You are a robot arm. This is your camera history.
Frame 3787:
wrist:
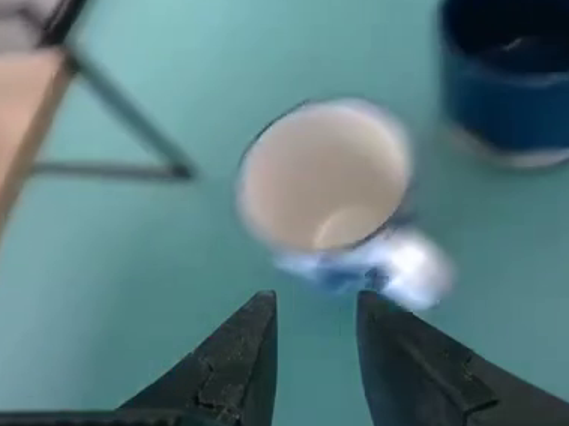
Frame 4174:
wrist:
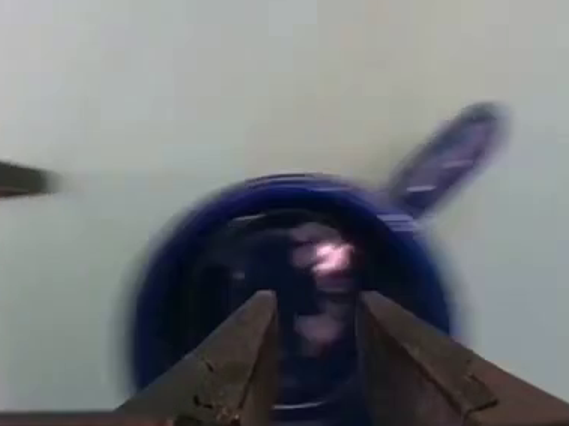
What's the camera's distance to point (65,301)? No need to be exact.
23 centimetres
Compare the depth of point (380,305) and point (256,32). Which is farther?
Point (256,32)
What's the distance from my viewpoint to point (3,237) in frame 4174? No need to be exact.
23 centimetres
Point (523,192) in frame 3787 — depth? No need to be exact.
30 centimetres
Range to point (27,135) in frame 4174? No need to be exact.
23 centimetres
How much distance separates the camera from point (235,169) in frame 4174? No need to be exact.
23 centimetres
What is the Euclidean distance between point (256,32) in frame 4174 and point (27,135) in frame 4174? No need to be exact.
12 centimetres
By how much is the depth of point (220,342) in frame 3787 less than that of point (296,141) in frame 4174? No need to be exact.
15 centimetres
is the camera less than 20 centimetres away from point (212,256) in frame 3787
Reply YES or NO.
NO
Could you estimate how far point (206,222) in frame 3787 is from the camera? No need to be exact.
37 centimetres
